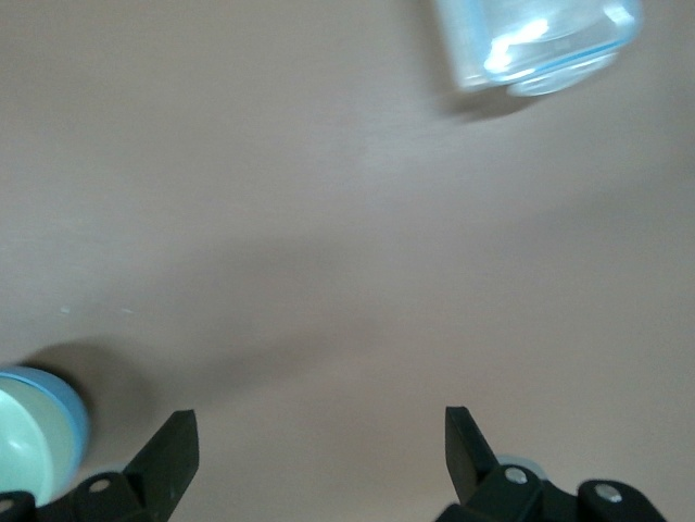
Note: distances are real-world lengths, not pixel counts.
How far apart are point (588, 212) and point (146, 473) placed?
17.22 inches

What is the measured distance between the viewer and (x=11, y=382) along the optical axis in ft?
1.18

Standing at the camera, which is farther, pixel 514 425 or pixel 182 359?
pixel 514 425

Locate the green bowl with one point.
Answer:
(16,451)

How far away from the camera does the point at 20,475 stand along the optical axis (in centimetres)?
34.8

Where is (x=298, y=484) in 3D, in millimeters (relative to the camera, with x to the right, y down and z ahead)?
(-55, 234, 442)

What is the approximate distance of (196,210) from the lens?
39.3 cm

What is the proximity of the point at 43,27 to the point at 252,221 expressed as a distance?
9.47 inches

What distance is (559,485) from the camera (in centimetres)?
45.7

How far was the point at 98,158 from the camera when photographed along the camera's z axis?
38.0cm

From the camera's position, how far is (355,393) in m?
0.43

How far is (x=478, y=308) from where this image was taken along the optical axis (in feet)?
1.40

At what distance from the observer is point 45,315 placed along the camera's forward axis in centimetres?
39.9

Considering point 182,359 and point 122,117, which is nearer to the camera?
point 122,117

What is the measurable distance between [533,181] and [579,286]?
12.0cm

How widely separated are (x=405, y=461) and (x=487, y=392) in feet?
0.37

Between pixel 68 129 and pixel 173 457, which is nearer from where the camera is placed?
pixel 173 457

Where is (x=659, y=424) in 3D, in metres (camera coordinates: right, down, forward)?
(0.341, 0.178, 0.459)
